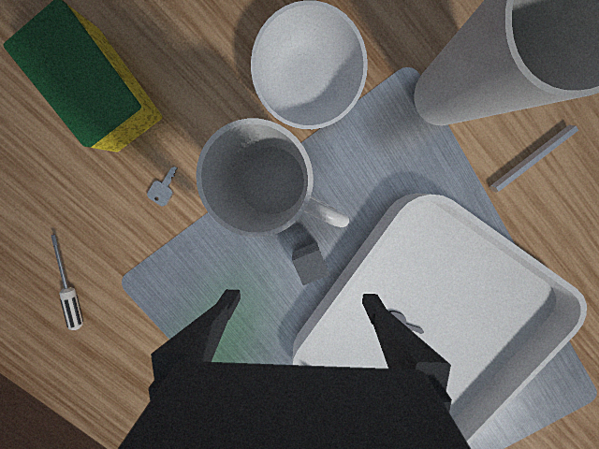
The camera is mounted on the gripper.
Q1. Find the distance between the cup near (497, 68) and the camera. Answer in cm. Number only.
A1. 11.7

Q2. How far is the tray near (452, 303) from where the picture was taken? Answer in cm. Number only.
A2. 24.0

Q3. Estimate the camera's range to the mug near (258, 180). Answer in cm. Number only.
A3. 21.5

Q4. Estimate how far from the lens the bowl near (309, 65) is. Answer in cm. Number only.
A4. 19.8

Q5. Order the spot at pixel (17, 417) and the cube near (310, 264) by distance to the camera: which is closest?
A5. cube near (310, 264)

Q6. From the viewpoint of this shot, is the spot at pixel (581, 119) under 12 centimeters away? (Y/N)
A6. N

